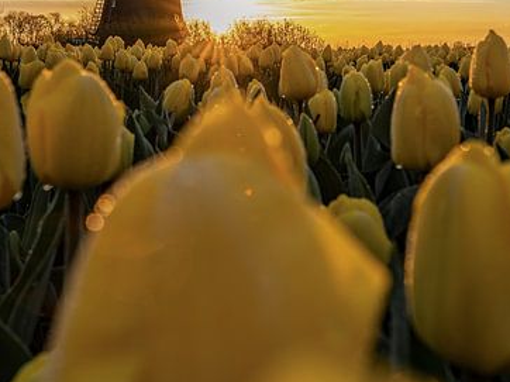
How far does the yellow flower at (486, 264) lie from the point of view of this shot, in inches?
18.0
